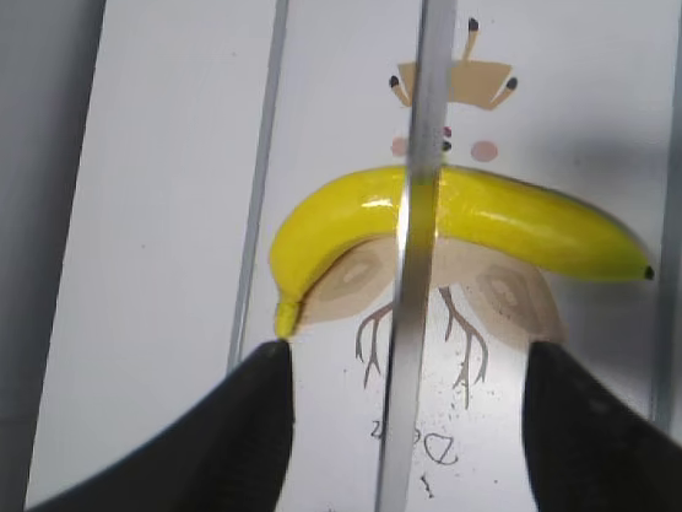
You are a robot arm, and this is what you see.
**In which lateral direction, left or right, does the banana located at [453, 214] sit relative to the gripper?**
The banana located at [453, 214]? right.

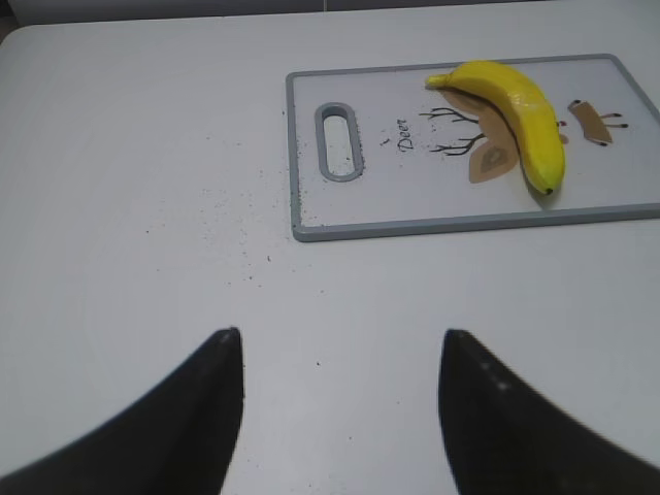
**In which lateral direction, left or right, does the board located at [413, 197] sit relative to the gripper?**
The board located at [413, 197]? right.

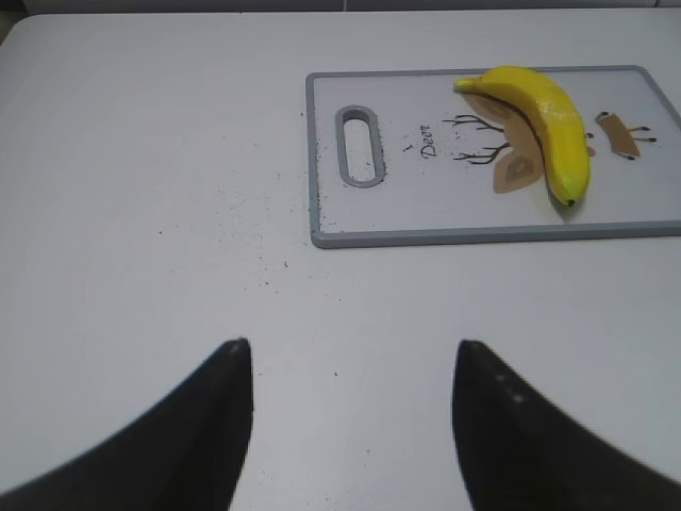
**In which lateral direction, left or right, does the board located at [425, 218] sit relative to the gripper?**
The board located at [425, 218]? right.

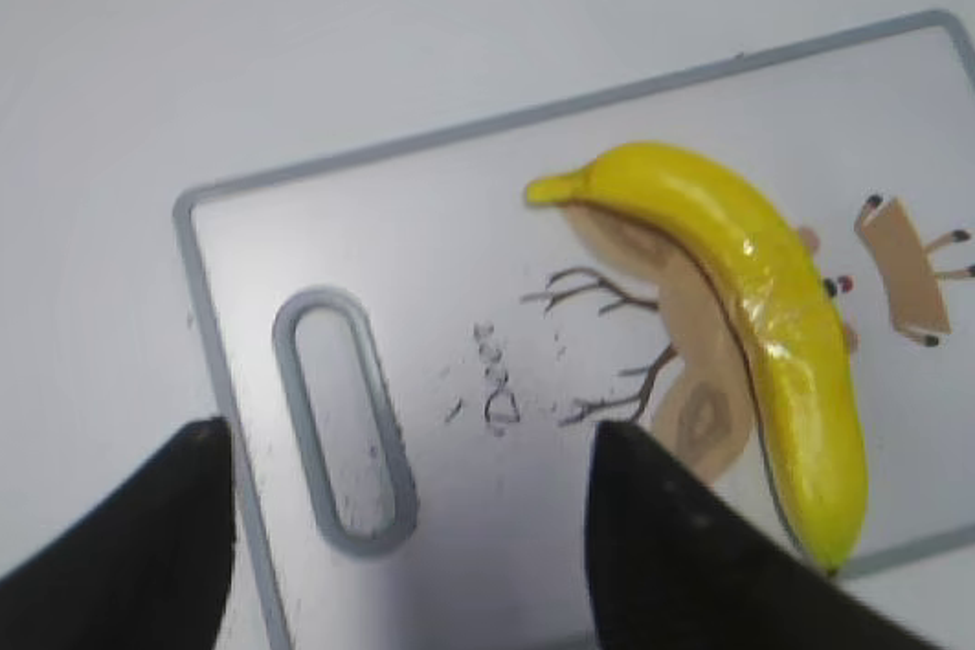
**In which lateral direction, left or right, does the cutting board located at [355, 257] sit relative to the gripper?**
The cutting board located at [355, 257]? left.

